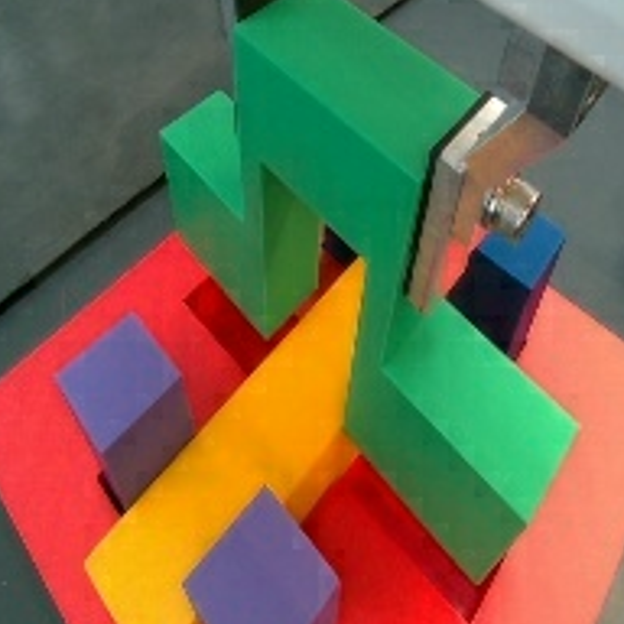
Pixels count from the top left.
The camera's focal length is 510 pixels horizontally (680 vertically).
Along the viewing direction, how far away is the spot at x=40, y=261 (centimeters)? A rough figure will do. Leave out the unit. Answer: 33
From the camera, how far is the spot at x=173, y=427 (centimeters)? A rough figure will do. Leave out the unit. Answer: 18
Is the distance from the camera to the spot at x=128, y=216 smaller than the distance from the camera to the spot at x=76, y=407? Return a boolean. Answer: False
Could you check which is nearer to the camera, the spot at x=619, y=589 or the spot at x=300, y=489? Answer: spot at x=300, y=489
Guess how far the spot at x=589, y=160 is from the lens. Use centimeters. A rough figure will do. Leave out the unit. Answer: 39
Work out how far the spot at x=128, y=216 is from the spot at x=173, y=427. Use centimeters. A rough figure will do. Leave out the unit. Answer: 22
